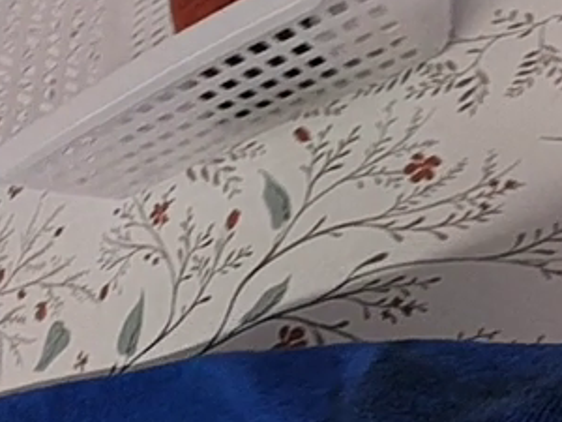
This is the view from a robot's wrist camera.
- Range to point (448, 122)? Roughly is fine. Don't use digits.
- twenty-six centimetres
- Estimate the distance that separates point (416, 201) and point (448, 122). Roughly is fine. Don't use digits.
- four centimetres
- Which one is less deep in the scene, point (278, 212) or point (452, 248)?
- point (452, 248)
